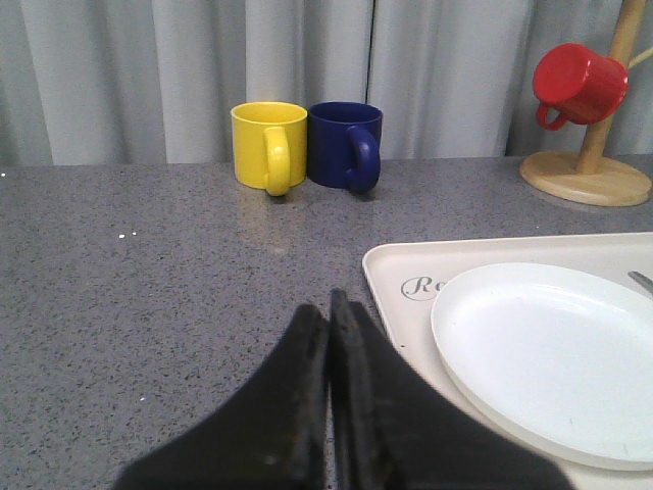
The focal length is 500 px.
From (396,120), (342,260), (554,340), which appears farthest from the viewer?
(396,120)

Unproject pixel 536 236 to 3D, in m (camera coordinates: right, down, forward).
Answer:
(0.198, 0.013, 0.476)

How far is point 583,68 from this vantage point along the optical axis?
503mm

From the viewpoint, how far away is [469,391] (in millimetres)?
309

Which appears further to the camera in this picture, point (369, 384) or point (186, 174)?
point (186, 174)

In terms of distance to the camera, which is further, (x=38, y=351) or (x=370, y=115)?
(x=370, y=115)

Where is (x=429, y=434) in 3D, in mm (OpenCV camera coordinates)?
(13, 27, 65)

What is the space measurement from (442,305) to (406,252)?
0.299ft

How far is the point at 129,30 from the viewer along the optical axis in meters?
0.60

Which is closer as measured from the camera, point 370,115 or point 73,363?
point 73,363

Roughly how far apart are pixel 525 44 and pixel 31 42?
0.58 meters

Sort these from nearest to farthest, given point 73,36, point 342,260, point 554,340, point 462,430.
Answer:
point 462,430 < point 554,340 < point 342,260 < point 73,36

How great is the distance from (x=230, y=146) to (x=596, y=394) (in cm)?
50.5

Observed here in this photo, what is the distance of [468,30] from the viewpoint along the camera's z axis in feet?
2.02

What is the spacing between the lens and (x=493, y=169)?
25.92 inches

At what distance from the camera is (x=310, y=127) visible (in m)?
0.58

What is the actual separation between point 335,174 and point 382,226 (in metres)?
0.11

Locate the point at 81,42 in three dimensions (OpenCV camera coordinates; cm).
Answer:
(-28.0, -20.4, 57.4)

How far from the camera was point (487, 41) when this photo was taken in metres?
0.62

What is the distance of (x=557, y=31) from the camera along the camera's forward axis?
2.105 ft

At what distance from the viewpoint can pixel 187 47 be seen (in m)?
0.58

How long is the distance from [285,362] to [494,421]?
0.822 ft

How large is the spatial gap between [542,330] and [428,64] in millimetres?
386
